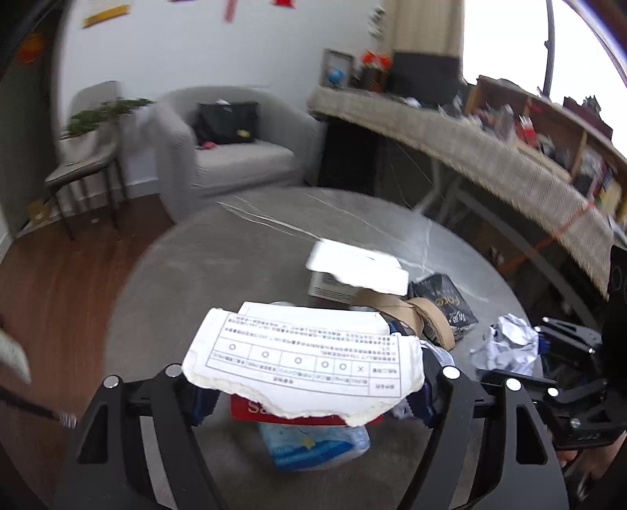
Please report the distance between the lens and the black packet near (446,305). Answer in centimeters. 20.2 cm
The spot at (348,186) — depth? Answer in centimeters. 172.2 cm
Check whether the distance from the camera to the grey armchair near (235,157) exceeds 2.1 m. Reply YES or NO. NO
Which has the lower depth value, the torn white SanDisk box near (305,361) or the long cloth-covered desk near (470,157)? the torn white SanDisk box
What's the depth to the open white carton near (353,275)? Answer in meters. 0.166 m
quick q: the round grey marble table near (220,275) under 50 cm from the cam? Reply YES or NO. YES
